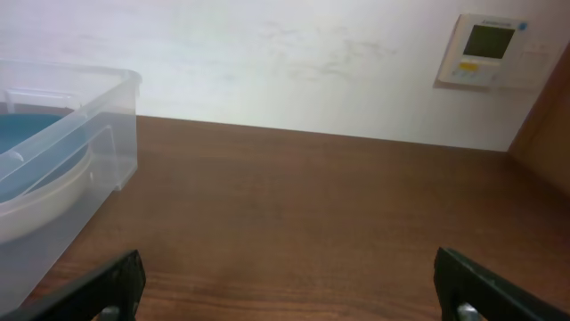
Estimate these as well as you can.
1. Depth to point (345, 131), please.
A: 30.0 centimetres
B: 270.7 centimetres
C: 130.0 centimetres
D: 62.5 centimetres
D: 62.5 centimetres
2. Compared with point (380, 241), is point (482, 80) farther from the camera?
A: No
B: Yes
B: Yes
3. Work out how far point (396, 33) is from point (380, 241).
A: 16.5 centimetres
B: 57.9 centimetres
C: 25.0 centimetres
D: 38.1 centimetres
D: 38.1 centimetres
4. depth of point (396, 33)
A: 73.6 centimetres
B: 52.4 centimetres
B: 52.4 centimetres
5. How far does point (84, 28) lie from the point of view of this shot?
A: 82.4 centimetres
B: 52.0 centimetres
B: 52.0 centimetres
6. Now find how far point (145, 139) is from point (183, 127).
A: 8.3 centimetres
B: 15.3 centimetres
A: 8.3 centimetres
